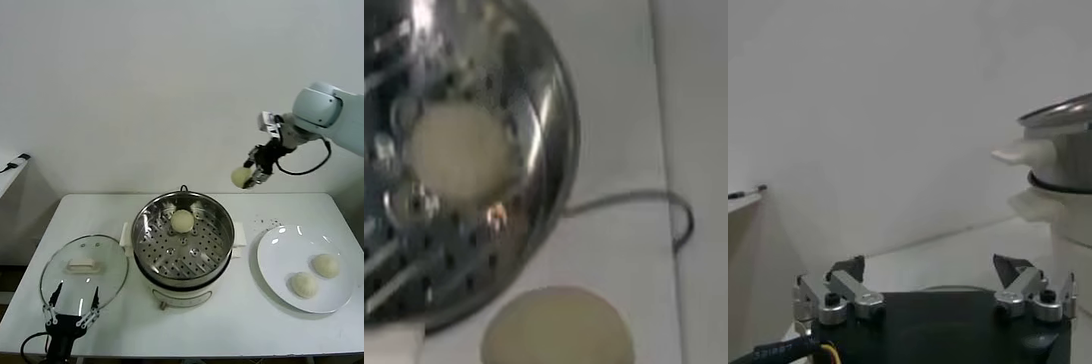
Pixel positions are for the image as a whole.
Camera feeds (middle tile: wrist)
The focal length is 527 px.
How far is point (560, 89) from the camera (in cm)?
38.5
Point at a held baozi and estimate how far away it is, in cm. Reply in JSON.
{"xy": [557, 358], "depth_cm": 21.6}
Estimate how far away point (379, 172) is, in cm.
41.2
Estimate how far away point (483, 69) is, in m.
0.444
